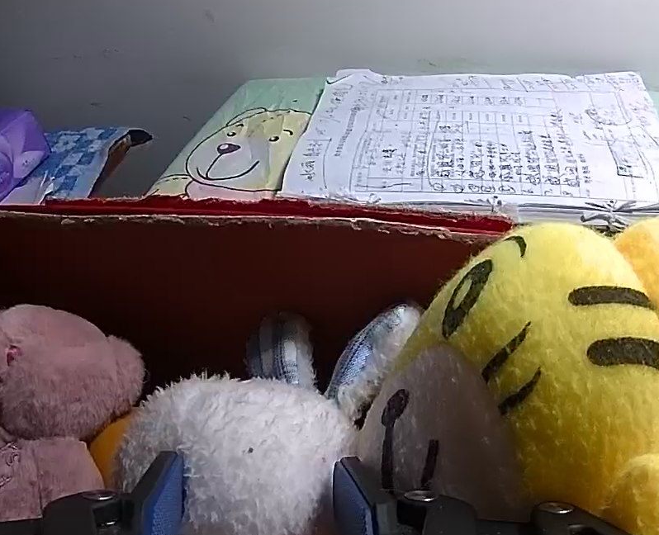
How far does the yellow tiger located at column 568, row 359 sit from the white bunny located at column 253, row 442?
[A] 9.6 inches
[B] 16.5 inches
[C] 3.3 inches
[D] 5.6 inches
C

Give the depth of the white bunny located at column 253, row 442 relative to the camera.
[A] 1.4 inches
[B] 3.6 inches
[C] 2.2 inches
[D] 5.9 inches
D

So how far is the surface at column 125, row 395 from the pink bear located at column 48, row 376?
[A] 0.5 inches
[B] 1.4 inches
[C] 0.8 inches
B

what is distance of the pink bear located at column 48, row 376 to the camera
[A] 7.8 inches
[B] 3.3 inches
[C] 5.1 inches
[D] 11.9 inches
A

